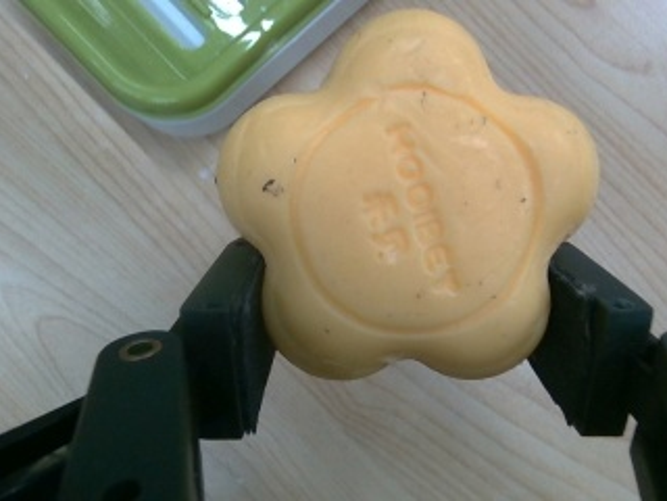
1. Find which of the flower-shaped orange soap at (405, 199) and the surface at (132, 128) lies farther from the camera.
the surface at (132, 128)
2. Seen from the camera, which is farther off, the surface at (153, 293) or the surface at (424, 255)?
the surface at (153, 293)
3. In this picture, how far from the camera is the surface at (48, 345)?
161 mm
